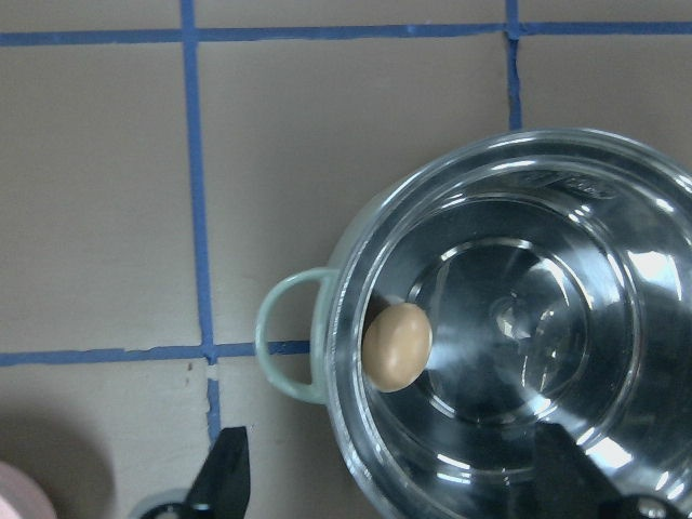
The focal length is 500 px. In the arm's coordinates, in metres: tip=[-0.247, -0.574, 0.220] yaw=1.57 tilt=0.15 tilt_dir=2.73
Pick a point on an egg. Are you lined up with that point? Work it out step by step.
Egg: pixel (397, 341)
Going straight down, the gripper lands at: (362, 377)
Gap right in the image ≈ 0.026 m
Gap up in the image ≈ 0.012 m
Image right, in the arm's axes = (cos(yaw), sin(yaw)) = (cos(1.57), sin(1.57)) = (0.001, 1.000)
Image up, in the arm's axes = (-sin(yaw), cos(yaw)) = (-1.000, 0.001)
Move = gap right × image right + gap up × image up = 0.026 × (0.001, 1.000) + 0.012 × (-1.000, 0.001) = (-0.012, 0.026) m
Goal = tip + move = (-0.247, -0.574) + (-0.012, 0.026) = (-0.259, -0.548) m
Length of the move = √((-0.012)² + 0.026²) = 0.029 m
Lined up (within 0.02 m)? 0.029 ≥ 0.02, so no
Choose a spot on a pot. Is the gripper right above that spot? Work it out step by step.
Pot: pixel (539, 243)
Going straight down, the gripper lands at: (362, 377)
Gap right in the image ≈ 0.133 m
Gap up in the image ≈ 0.073 m
Image right, in the arm's axes = (cos(yaw), sin(yaw)) = (cos(1.57), sin(1.57)) = (0.001, 1.000)
Image up, in the arm's axes = (-sin(yaw), cos(yaw)) = (-1.000, 0.001)
Move = gap right × image right + gap up × image up = 0.133 × (0.001, 1.000) + 0.073 × (-1.000, 0.001) = (-0.073, 0.133) m
Goal = tip + move = (-0.247, -0.574) + (-0.073, 0.133) = (-0.320, -0.441) m
Length of the move = √((-0.073)² + 0.133²) = 0.152 m
Lined up (within 0.02 m)? 0.152 ≥ 0.02, so no
